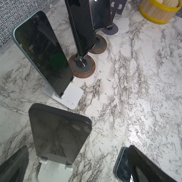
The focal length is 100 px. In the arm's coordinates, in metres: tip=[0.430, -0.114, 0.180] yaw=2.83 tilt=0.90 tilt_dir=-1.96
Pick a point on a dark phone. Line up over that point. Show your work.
Dark phone: at (60, 134)
Spot straight below the gripper: (73, 149)
Gap right in the picture ≈ -0.017 m
Gap up in the picture ≈ 0.018 m
Picture right, in the arm's axes = (cos(yaw), sin(yaw)) = (cos(2.83), sin(2.83)) = (-0.952, 0.307)
Picture up, in the arm's axes = (-sin(yaw), cos(yaw)) = (-0.307, -0.952)
Move = gap right * picture right + gap up * picture up = -0.017 * (-0.952, 0.307) + 0.018 * (-0.307, -0.952) = (0.011, -0.022) m
New position = tip + move = (0.430, -0.114) + (0.011, -0.022) = (0.441, -0.136) m
Distance to move = sqrt(0.011^2 + (-0.022)^2) = 0.025 m
Already lined up (within 0.02 m)? 0.025 >= 0.02, so no
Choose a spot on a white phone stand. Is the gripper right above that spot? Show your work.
White phone stand: at (53, 171)
Spot straight below the gripper: (73, 149)
Gap right in the picture ≈ -0.036 m
Gap up in the picture ≈ -0.044 m
Picture right, in the arm's axes = (cos(yaw), sin(yaw)) = (cos(2.83), sin(2.83)) = (-0.952, 0.307)
Picture up, in the arm's axes = (-sin(yaw), cos(yaw)) = (-0.307, -0.952)
Move = gap right * picture right + gap up * picture up = -0.036 * (-0.952, 0.307) + (-0.044) * (-0.307, -0.952) = (0.048, 0.031) m
New position = tip + move = (0.430, -0.114) + (0.048, 0.031) = (0.478, -0.083) m
Distance to move = sqrt(0.048^2 + 0.031^2) = 0.057 m
Lined up (within 0.02 m)? 0.057 >= 0.02, so no
